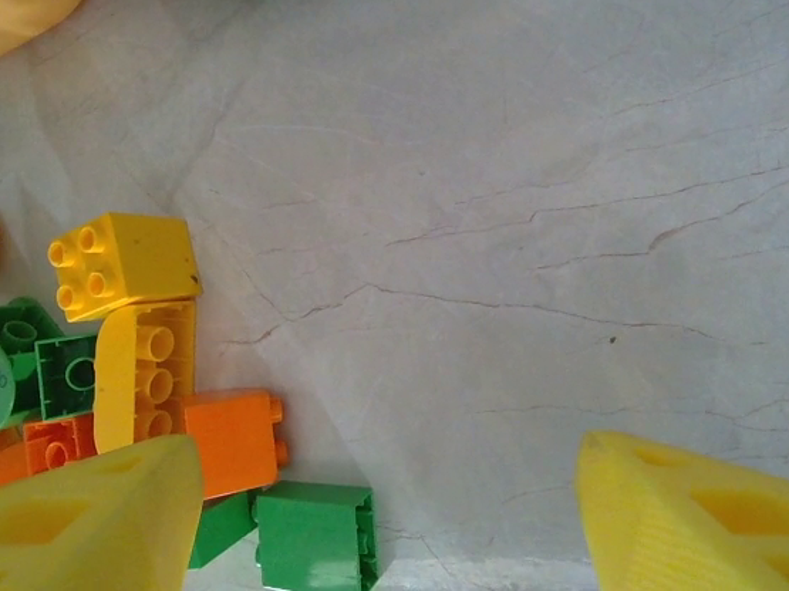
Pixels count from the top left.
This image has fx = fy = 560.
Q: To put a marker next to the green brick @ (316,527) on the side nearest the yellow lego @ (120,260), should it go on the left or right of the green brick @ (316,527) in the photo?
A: Left
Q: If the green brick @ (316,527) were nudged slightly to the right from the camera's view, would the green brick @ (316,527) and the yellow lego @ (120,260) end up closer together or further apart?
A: Further apart
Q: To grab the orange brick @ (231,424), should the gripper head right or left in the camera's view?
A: Left
